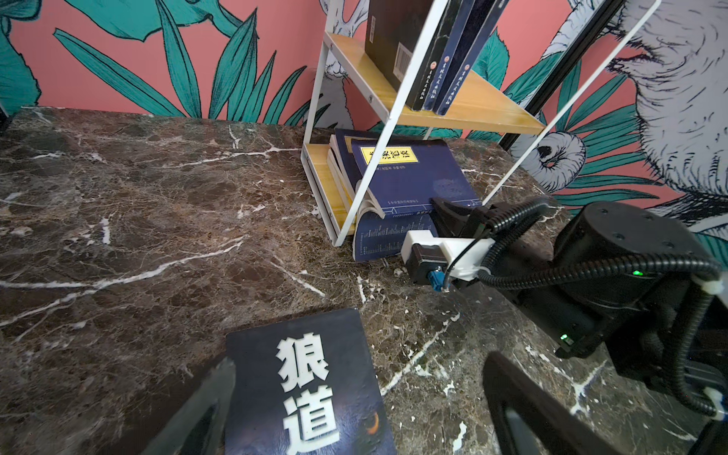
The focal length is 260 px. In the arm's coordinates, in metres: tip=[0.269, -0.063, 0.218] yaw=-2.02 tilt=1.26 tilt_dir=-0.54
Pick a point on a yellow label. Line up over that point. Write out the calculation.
Yellow label: at (397, 155)
Going straight down, the gripper lands at: (295, 441)
Error right in the picture ≈ 0.095 m
Error up in the picture ≈ 0.313 m
Picture right, in the arm's axes = (cos(yaw), sin(yaw)) = (cos(-2.02), sin(-2.02)) = (-0.434, -0.901)
Picture up, in the arm's axes = (-sin(yaw), cos(yaw)) = (0.901, -0.434)
Move = error right * picture right + error up * picture up = 0.095 * (-0.434, -0.901) + 0.313 * (0.901, -0.434) = (0.241, -0.221) m
Goal = tip + move = (0.269, -0.063) + (0.241, -0.221) = (0.510, -0.284) m
Length of the move = sqrt(0.241^2 + (-0.221)^2) = 0.327 m
Lined up before the move (within 0.02 m)? 0.327 >= 0.02, so no
